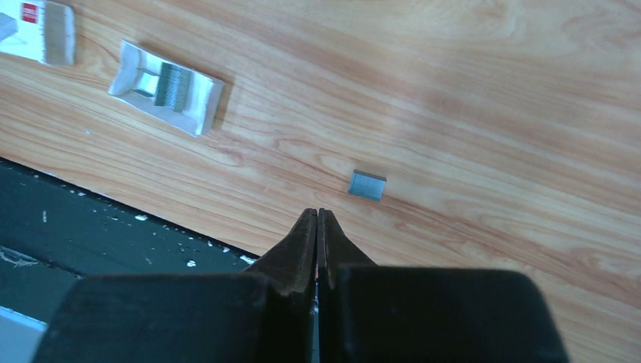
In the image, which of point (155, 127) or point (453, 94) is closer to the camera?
point (453, 94)

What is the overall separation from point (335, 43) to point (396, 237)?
0.112 metres

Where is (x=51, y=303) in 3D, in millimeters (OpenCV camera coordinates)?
(-197, 92, 237)

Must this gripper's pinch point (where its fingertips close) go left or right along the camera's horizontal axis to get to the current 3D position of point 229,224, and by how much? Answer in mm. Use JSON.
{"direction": "left", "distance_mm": 49}

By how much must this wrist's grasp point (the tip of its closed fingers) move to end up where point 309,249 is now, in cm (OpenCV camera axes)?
(0.4, 0.3, -5.3)

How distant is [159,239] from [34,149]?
0.097 metres

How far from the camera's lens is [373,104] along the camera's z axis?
0.169m

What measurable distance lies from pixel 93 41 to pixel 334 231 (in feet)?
0.569

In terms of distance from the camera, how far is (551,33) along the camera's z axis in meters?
0.148

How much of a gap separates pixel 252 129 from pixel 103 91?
9.1cm

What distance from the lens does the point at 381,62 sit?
16.2 centimetres

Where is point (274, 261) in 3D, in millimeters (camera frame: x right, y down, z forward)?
(-12, 22, 88)

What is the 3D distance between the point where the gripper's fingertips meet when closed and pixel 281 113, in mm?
62

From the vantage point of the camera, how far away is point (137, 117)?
18.9 cm

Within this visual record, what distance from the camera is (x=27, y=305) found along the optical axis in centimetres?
24.2

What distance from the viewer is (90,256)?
0.222 metres

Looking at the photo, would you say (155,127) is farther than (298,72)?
Yes

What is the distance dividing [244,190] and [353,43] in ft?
0.334

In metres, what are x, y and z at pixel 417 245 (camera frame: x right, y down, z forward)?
(0.059, 0.039, 0.190)

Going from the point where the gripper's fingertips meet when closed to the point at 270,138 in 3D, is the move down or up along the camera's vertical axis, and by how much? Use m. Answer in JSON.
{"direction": "up", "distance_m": 0.041}

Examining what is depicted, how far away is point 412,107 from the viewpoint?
0.547 feet

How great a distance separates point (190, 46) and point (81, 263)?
17.1 centimetres

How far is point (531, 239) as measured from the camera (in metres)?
0.180

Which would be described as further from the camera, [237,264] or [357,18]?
[237,264]

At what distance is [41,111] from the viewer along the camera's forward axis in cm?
19.6
